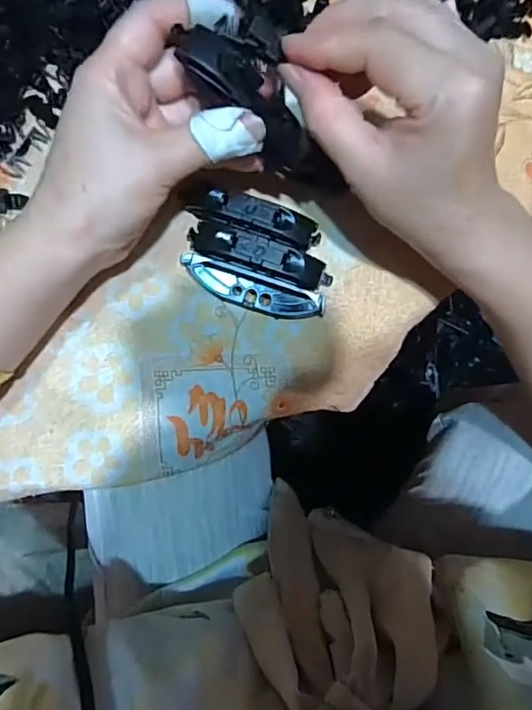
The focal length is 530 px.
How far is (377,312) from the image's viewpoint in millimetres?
305

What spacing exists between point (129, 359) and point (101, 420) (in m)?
0.037

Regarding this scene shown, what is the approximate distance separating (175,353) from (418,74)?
17.8 centimetres

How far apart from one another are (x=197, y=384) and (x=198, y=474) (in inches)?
3.38

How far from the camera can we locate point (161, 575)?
37.7cm

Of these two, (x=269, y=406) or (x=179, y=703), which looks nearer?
(x=179, y=703)

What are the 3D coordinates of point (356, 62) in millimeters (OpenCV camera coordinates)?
(34, -109, 200)

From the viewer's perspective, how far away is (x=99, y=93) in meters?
0.222

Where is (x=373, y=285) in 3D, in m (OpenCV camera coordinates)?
(0.061, -0.040, 0.306)

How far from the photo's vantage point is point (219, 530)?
0.381 meters

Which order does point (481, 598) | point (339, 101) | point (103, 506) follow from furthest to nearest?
1. point (103, 506)
2. point (481, 598)
3. point (339, 101)

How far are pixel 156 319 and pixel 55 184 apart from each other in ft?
0.308

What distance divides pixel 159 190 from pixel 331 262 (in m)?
0.113

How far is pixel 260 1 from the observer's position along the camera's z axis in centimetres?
29.1

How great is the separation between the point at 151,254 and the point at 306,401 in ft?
0.404

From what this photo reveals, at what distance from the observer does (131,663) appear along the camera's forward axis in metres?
0.258

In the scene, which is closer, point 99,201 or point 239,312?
point 99,201

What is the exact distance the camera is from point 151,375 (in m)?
0.297

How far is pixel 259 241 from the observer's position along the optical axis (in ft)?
0.950

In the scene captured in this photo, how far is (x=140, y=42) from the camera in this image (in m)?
0.225

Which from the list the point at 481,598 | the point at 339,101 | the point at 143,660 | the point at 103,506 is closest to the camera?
the point at 339,101

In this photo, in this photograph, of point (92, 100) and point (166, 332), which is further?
point (166, 332)

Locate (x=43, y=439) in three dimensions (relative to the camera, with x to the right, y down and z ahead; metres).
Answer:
(-0.123, 0.047, 0.296)
